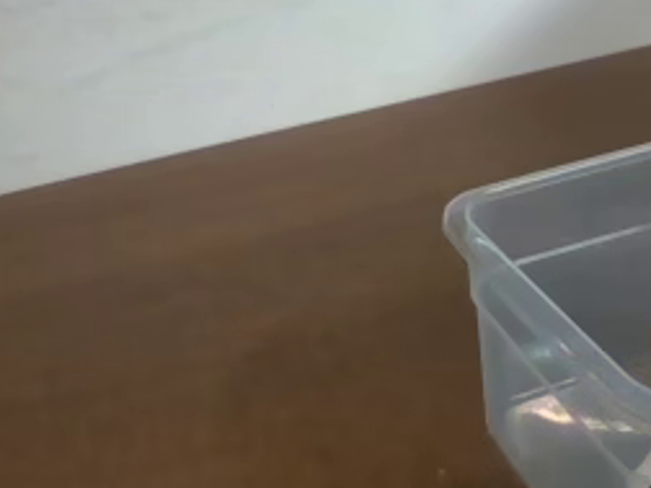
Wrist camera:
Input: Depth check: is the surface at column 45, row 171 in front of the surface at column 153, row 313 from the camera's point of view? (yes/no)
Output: No
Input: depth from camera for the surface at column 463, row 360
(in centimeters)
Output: 38.6
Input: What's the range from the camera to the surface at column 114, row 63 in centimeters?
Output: 58.0
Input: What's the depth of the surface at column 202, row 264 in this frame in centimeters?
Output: 48.0
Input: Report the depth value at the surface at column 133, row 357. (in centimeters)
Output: 41.1
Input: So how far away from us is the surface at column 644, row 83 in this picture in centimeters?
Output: 63.2
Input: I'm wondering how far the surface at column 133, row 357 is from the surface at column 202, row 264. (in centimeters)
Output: 8.6
